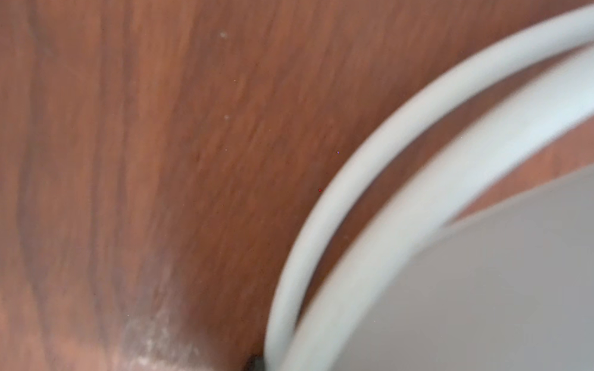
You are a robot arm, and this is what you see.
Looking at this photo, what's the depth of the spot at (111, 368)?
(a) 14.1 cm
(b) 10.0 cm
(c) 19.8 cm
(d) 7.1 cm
b
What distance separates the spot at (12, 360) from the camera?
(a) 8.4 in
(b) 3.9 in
b
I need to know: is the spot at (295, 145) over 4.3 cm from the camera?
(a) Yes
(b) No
a
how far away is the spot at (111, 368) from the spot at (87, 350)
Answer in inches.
0.3 in
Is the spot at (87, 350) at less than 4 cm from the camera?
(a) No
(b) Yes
a
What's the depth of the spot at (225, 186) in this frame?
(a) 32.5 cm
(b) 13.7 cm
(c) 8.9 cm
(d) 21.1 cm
c
